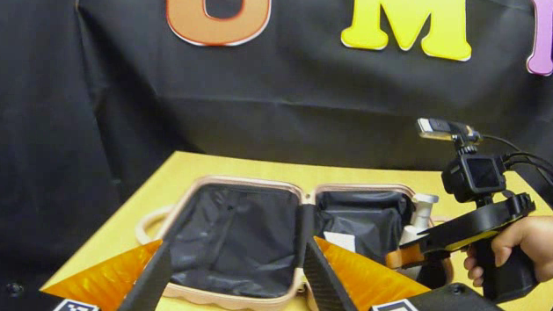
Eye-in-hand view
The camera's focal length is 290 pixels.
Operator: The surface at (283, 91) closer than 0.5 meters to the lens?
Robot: no
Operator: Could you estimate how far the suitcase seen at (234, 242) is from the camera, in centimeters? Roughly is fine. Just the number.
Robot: 41
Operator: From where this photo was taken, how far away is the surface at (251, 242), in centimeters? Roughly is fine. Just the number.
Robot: 41
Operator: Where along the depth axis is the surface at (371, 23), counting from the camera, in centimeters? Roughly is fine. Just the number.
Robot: 51
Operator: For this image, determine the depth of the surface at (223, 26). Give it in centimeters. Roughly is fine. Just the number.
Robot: 54
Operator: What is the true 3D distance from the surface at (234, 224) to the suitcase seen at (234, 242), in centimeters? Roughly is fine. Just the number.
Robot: 5
